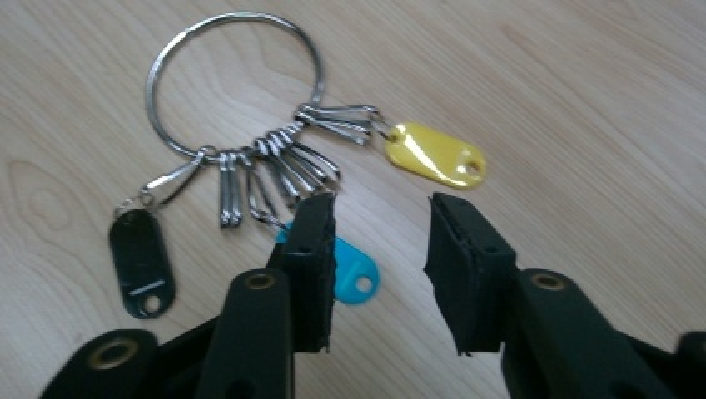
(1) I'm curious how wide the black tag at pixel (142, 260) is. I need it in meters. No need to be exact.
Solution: 0.02 m
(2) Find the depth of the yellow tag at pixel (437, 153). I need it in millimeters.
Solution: 168 mm
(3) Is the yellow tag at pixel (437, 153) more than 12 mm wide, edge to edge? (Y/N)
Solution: Y
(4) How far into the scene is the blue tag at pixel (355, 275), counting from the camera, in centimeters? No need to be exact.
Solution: 15 cm
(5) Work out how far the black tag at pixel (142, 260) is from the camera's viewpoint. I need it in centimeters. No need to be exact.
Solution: 15 cm
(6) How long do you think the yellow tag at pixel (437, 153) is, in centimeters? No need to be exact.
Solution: 5 cm
